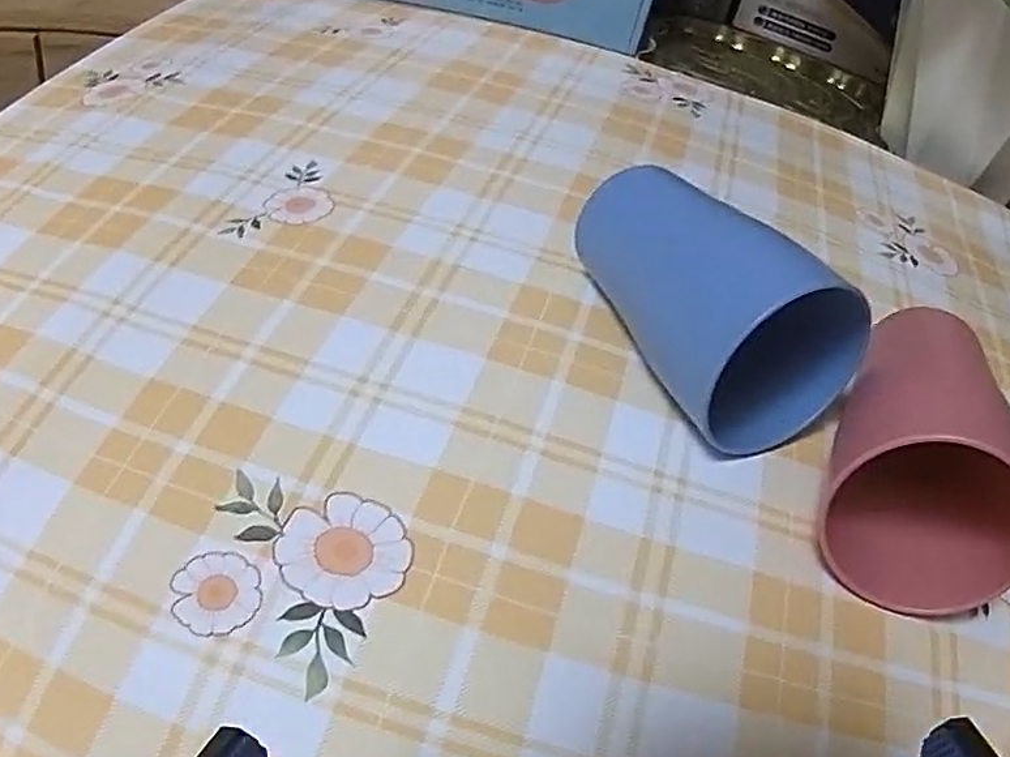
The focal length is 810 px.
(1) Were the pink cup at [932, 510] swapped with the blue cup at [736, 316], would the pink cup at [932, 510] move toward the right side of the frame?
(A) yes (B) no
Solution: B
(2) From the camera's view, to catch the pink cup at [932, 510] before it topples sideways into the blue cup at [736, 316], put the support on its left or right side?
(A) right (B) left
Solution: B
